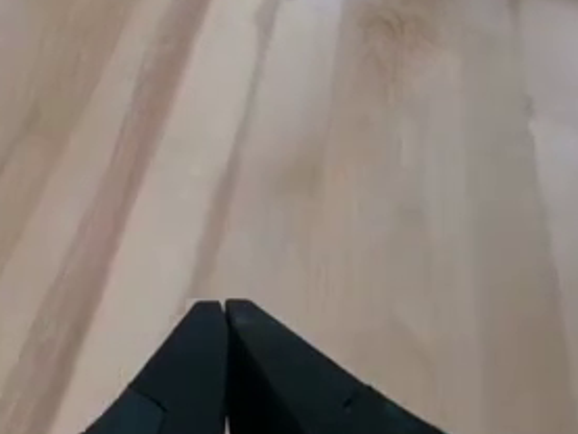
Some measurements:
(1) Taking 90 centimetres as the threshold, is the point at 251,109 beyond it from the camera?
Solution: no
(2) How far away does the point at 234,117 sit from the point where this was shot? Tell me briefly.
Solution: Roughly 39.8 centimetres from the viewpoint.
(3) So how far away from us is the point at 132,345 in this picture? Answer in a sentence.
Solution: I'd estimate 28.7 centimetres.
(4) In the actual world, the point at 487,130 is how far from the point at 251,109? Tell me briefly.
Solution: roughly 16.0 centimetres
(5) Check which of the point at 487,130 and the point at 142,399 is farther from the camera. Answer in a sentence.
Solution: The point at 487,130 lies farther out.
(6) What's the camera's distance to the point at 109,389? Tell me briefly.
Solution: About 27.2 centimetres from the camera.
(7) From where this photo was taken, how far away is the point at 176,203? Tell me briefly.
Solution: 34.4 centimetres.
(8) What's the length of the vector from the point at 142,399 to the point at 132,345? Answer in a sentence.
Solution: They're about 22.8 centimetres apart.
